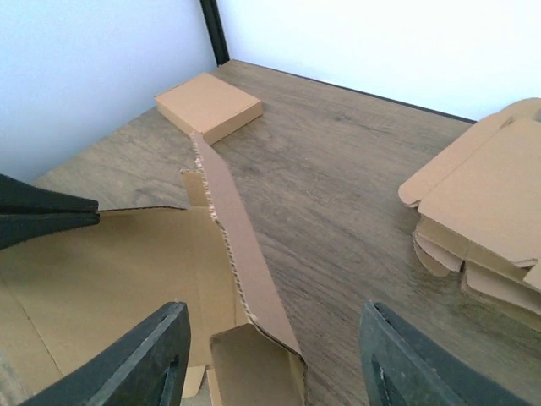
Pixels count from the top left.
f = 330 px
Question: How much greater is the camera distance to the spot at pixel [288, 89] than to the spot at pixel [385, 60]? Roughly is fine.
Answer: ~9 cm

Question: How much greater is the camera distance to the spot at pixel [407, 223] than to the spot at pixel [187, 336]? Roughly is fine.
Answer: ~32 cm

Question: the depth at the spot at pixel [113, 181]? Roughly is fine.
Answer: ~57 cm

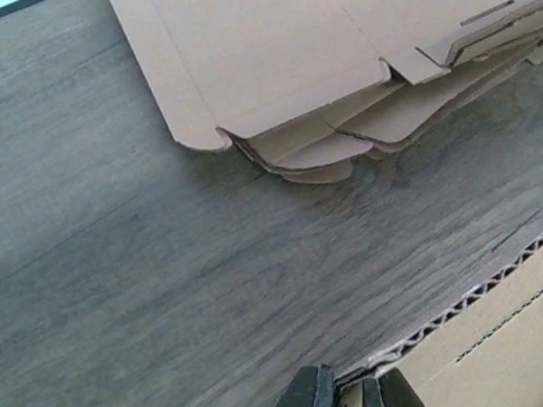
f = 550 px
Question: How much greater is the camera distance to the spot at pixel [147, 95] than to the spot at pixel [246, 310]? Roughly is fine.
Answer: ~9 cm

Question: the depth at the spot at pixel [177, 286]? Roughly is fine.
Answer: ~36 cm

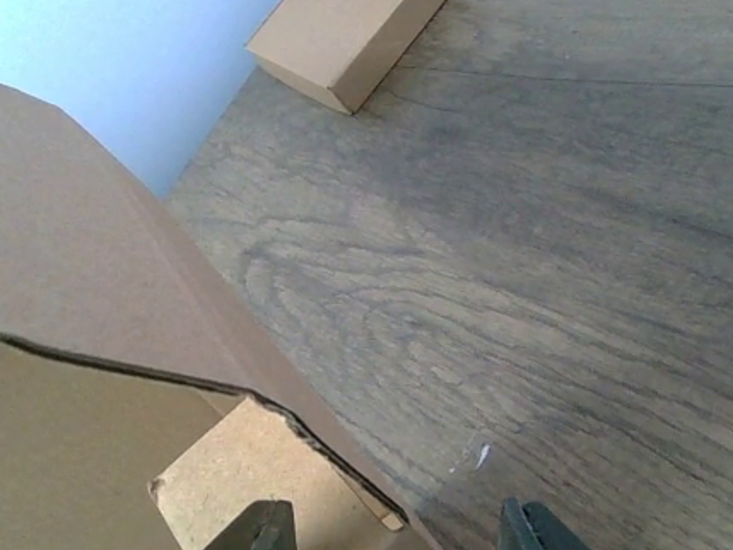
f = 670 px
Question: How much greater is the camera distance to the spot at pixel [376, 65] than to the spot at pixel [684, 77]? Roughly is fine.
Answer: ~18 cm

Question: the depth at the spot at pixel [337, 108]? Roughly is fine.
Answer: ~55 cm

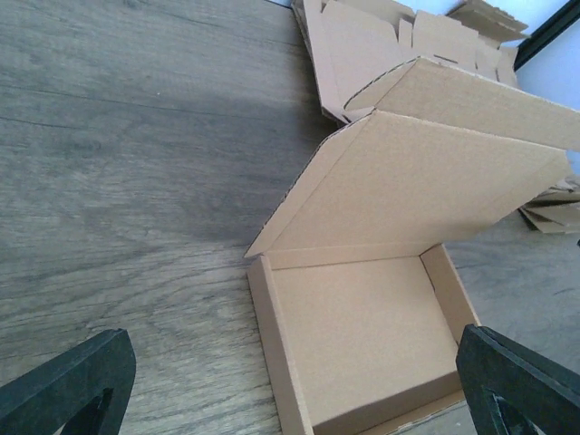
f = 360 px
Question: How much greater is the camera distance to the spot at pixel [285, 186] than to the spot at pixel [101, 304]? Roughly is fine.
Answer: ~12 cm

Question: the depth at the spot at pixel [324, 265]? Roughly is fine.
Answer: ~31 cm

